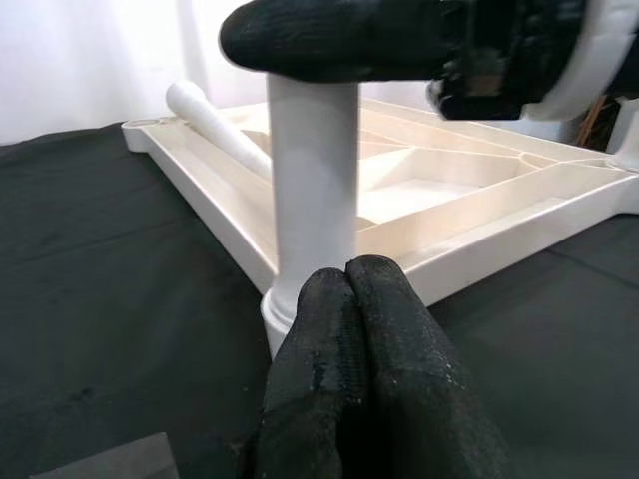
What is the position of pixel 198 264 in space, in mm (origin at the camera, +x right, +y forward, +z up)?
(-79, 268, -15)

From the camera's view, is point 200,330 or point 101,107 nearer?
point 200,330

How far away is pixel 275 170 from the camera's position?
13.7cm

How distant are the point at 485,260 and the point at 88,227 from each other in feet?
0.973

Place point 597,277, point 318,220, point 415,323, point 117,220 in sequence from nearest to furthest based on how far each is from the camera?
point 415,323
point 318,220
point 597,277
point 117,220

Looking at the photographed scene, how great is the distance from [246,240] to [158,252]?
0.302 ft

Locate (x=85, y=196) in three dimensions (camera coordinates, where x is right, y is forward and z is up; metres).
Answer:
(-0.221, 0.383, 0.044)

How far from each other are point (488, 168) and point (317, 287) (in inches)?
12.37

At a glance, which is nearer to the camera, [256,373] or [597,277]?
[256,373]

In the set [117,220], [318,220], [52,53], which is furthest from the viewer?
[52,53]

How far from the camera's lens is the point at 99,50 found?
579mm

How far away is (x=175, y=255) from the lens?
0.917ft

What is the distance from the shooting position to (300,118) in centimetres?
11.9

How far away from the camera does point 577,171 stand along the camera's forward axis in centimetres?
31.4

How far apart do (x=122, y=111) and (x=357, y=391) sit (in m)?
0.687

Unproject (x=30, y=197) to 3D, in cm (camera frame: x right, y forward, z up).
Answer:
(-27.6, 38.7, 4.4)

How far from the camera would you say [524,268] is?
0.253 metres

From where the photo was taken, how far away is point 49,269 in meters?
0.270

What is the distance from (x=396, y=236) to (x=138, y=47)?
567mm

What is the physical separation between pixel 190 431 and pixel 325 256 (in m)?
0.091

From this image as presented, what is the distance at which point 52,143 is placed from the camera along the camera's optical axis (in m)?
0.553

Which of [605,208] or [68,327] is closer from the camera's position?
[68,327]

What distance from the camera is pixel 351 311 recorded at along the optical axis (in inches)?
2.88
